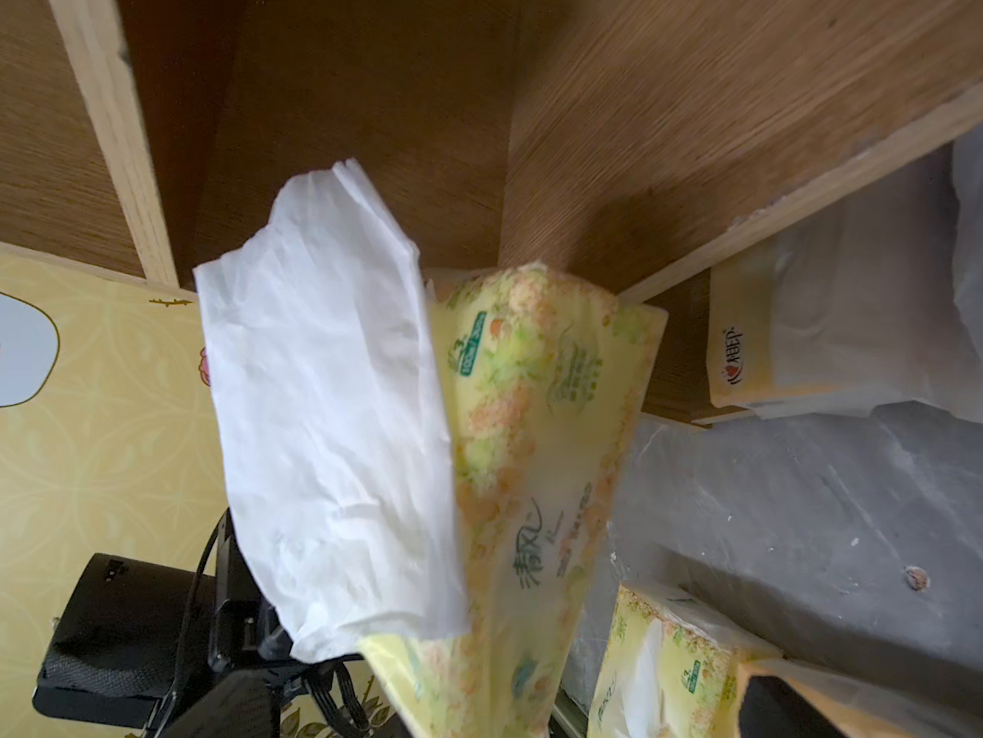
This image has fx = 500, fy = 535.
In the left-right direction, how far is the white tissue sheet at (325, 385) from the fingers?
Left: 3.8 cm.
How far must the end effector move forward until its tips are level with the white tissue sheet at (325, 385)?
~3.8 cm.
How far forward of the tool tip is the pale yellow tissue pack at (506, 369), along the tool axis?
~3.3 cm.
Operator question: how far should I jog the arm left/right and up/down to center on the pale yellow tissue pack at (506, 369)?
Right: 0.2 cm; up: 5.0 cm.
